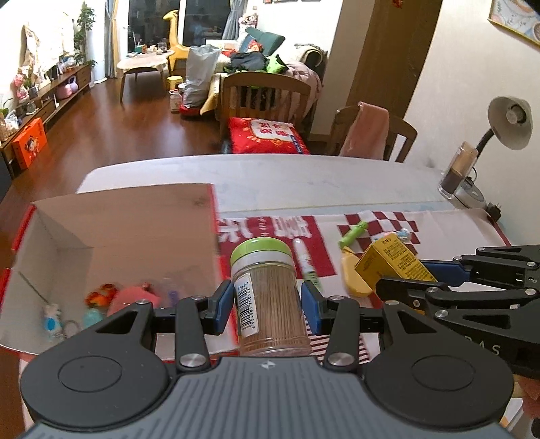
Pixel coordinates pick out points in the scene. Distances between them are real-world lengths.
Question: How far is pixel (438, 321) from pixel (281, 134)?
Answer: 107.9 centimeters

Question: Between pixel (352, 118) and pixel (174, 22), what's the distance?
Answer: 401.7 centimeters

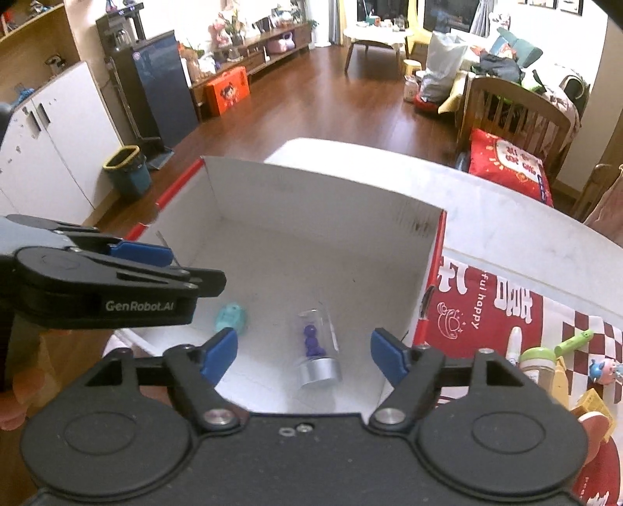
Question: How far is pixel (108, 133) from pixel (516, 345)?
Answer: 204.6 centimeters

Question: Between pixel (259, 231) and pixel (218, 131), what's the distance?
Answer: 198.8 centimeters

